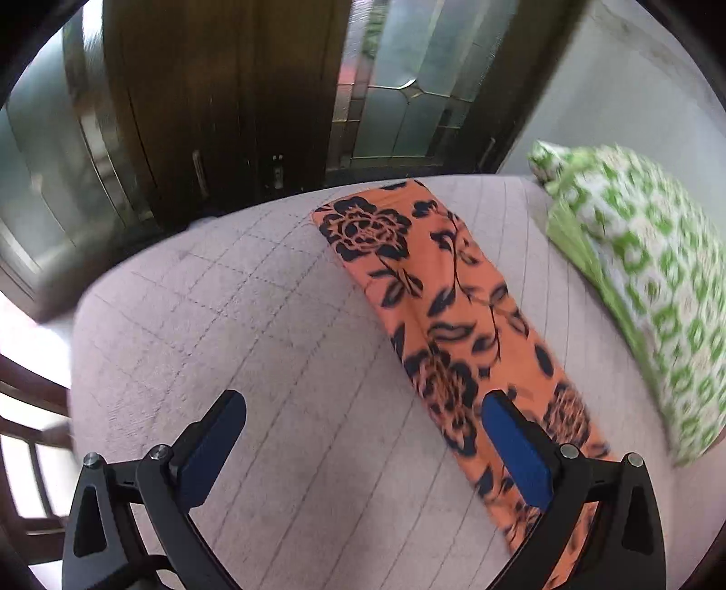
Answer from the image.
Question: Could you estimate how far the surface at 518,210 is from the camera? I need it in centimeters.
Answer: Depth: 28.9 cm.

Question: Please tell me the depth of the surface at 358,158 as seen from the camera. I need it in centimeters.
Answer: Somewhere near 62.8 cm.

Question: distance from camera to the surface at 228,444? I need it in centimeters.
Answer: Roughly 8.7 cm from the viewpoint.

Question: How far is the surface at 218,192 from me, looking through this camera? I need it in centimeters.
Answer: That's 53.0 cm.

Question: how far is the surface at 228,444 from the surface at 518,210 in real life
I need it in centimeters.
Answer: My estimate is 36.1 cm.

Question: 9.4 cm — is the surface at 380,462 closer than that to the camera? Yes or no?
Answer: No.

